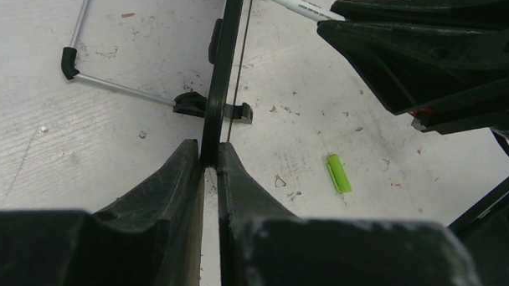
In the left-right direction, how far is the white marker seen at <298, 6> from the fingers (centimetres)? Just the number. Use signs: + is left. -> -6
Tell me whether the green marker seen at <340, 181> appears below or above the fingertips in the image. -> Below
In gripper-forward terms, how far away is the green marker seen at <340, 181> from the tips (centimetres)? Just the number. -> 10
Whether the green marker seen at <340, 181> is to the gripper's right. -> Yep
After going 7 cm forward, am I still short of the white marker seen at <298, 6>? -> Yep
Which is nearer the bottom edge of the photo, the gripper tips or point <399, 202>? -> Point <399, 202>
